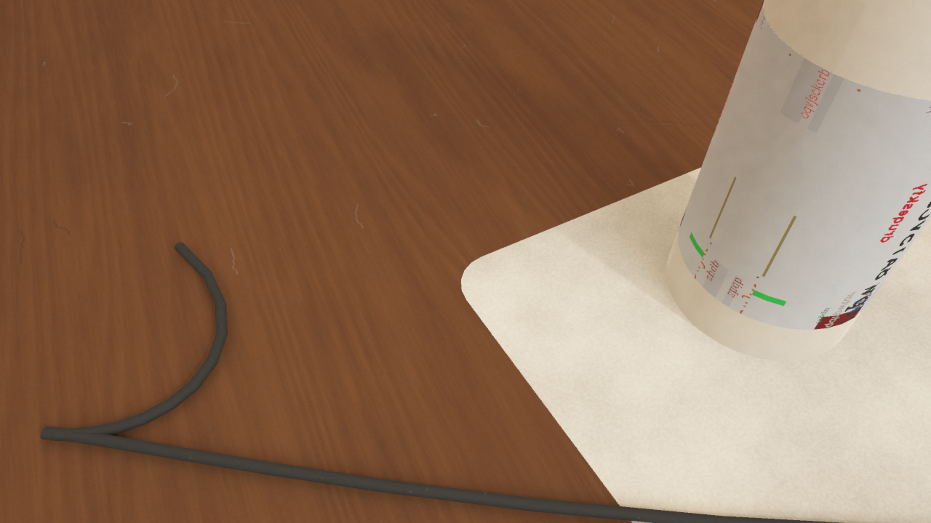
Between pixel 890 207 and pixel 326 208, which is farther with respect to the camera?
pixel 326 208

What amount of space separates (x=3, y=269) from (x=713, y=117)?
0.26 m

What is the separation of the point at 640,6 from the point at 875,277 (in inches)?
8.17

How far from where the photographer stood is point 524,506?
0.542 ft

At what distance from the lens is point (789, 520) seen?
0.17 m

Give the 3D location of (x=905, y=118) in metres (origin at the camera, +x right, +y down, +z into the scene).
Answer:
(0.087, -0.028, 0.139)

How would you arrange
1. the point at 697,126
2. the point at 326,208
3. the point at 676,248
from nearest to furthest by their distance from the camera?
the point at 676,248, the point at 326,208, the point at 697,126

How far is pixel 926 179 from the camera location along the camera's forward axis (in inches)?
5.90

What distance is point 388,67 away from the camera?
0.29 meters

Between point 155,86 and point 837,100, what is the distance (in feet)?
0.80

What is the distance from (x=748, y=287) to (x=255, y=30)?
236mm

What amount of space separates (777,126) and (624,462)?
8.9cm

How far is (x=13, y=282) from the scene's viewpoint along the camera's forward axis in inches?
8.20

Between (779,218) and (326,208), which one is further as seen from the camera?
(326,208)

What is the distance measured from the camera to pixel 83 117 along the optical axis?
0.26 metres

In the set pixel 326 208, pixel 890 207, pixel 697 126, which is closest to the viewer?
pixel 890 207

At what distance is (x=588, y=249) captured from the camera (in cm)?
22.7

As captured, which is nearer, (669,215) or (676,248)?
(676,248)

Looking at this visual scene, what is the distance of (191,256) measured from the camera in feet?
0.70

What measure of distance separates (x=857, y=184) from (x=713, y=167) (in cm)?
3.8

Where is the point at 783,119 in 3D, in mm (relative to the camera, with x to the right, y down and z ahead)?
(70, -31, 154)

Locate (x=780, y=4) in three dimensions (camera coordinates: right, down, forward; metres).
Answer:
(0.067, -0.054, 0.148)

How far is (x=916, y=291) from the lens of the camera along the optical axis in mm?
220
